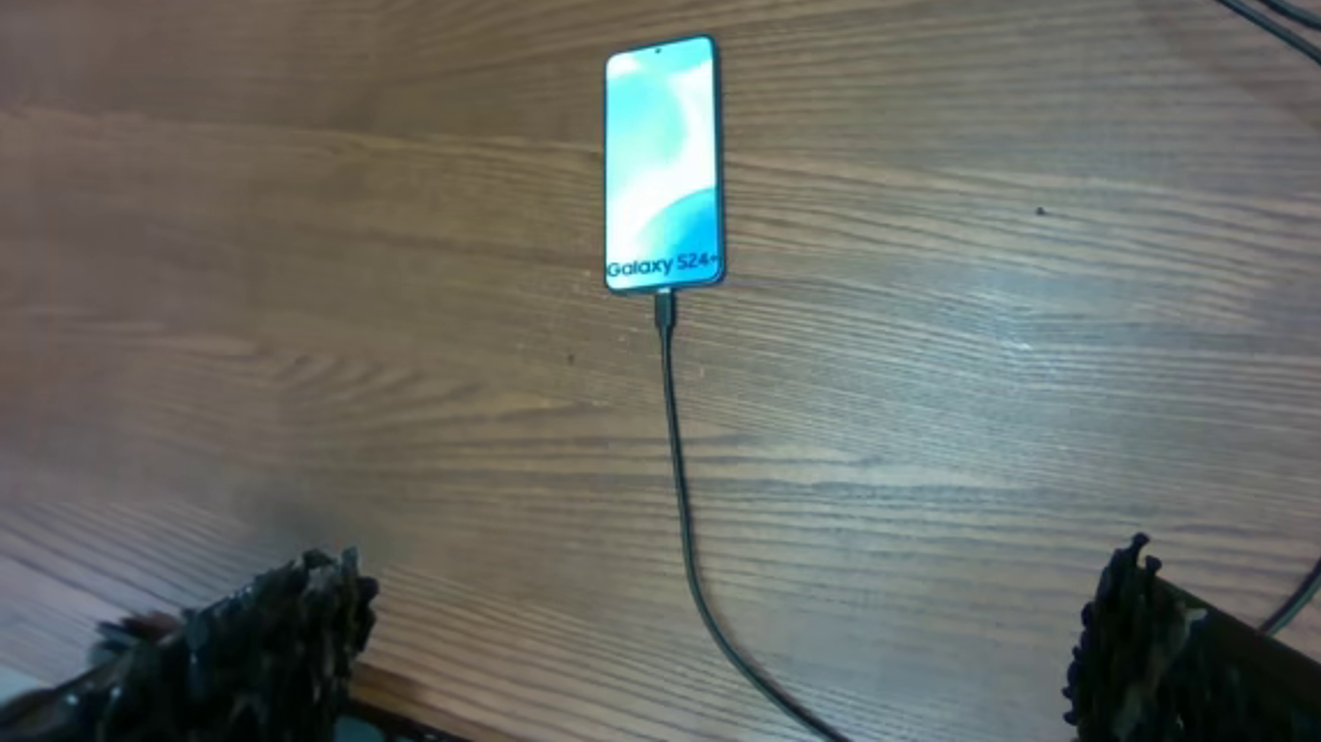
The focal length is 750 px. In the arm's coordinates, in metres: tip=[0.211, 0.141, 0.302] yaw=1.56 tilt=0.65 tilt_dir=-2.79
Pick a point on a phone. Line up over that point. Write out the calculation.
Phone: at (662, 95)
Going straight down, the gripper lands at: (890, 489)
Offset right in the image ≈ -0.131 m
Offset up in the image ≈ 0.238 m
Image right, in the arm's axes = (cos(yaw), sin(yaw)) = (cos(1.56), sin(1.56)) = (0.011, 1.000)
Image up, in the arm's axes = (-sin(yaw), cos(yaw)) = (-1.000, 0.011)
Move = offset right × image right + offset up × image up = -0.131 × (0.011, 1.000) + 0.238 × (-1.000, 0.011) = (-0.239, -0.128) m
Target = tip + move = (0.211, 0.141) + (-0.239, -0.128) = (-0.028, 0.013) m
Length of the move = √((-0.239)² + (-0.128)²) = 0.271 m
Lined up to begin with (within 0.02 m)? 0.271 ≥ 0.02, so no
